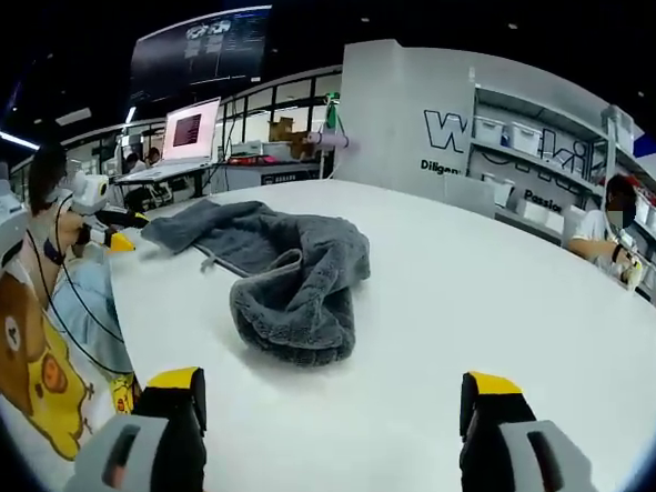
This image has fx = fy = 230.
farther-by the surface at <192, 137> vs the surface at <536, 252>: 16.5 centimetres
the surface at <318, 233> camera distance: 25.6 centimetres
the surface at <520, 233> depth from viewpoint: 72.7 centimetres
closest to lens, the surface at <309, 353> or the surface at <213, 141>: the surface at <309, 353>
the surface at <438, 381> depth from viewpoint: 17.2 centimetres
